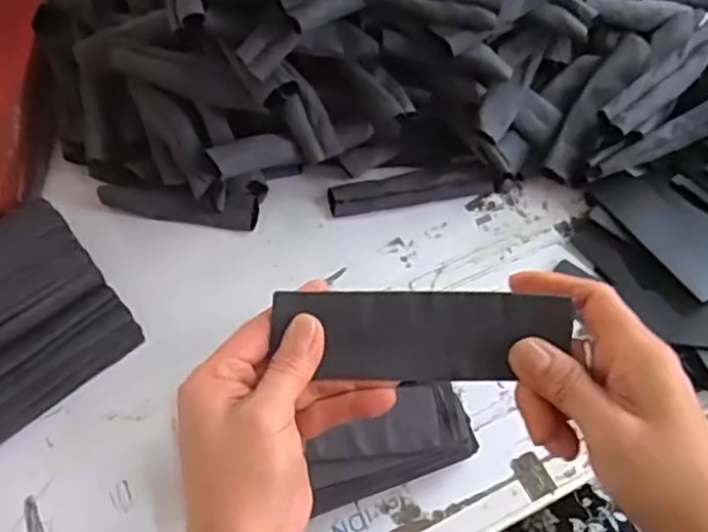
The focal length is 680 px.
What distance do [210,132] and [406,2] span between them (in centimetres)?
20.8

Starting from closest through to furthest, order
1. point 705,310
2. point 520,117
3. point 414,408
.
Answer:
point 414,408 < point 705,310 < point 520,117

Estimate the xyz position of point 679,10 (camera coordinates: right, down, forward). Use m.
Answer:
(0.312, -0.245, 0.648)

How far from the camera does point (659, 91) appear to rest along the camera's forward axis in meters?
0.605

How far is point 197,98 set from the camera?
0.612 meters

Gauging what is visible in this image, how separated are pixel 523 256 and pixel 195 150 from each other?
1.014 feet

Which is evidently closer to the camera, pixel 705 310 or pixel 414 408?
pixel 414 408

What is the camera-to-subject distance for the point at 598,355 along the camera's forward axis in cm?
33.0

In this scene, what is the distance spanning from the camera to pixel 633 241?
580 mm

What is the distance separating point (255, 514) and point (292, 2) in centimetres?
39.4

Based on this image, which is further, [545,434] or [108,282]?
[108,282]

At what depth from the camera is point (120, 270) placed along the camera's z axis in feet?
1.962

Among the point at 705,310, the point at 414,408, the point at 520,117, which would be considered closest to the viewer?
the point at 414,408

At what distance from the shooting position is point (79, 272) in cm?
58.4

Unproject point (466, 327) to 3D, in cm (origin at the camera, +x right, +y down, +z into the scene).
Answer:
(5.6, 3.1, 33.8)

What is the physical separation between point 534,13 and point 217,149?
301mm

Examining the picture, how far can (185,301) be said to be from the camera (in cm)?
58.9

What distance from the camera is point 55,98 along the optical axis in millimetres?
699

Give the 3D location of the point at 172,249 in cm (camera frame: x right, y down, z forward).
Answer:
(-16.6, -1.5, 61.7)

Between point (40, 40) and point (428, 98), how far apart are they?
1.362 feet

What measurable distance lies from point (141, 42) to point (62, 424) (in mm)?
333

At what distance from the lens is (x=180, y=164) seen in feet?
2.016

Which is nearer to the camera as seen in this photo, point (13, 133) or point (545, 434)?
point (545, 434)
